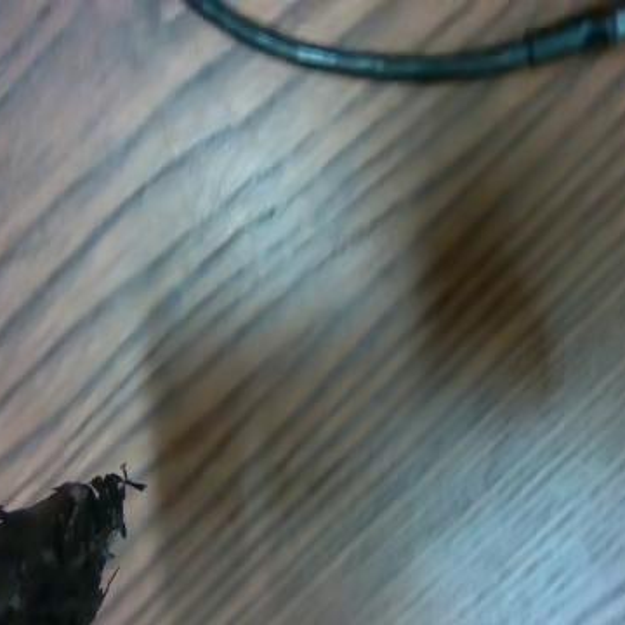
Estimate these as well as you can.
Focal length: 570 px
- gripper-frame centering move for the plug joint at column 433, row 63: Right by 0.008 m; up by 0.069 m.
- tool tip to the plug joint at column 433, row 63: 0.087 m.
